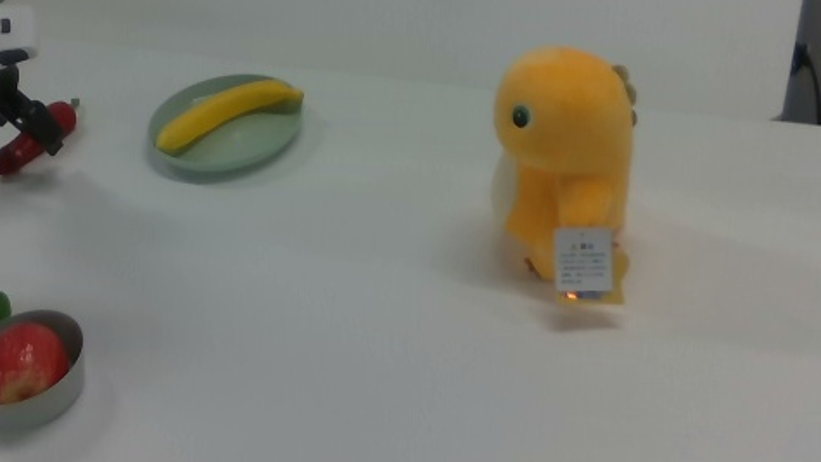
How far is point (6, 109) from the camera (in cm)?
123.2
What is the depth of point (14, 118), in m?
1.238
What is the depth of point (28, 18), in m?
1.158
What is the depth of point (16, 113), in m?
1.223
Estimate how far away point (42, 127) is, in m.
1.222
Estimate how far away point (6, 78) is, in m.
1.192
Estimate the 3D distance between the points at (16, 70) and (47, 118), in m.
0.066
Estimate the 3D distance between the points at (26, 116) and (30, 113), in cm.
0.6
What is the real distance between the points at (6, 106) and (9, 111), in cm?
1.2
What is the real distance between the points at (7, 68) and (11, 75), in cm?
1.2
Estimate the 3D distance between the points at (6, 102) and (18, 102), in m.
0.015
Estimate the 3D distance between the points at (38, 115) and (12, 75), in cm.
5.4
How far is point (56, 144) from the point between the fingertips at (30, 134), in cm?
6.0
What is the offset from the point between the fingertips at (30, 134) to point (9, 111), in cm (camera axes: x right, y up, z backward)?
-0.2, 2.8, 8.9
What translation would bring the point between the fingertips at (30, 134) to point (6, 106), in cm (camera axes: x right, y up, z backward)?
-0.3, 3.4, 9.9
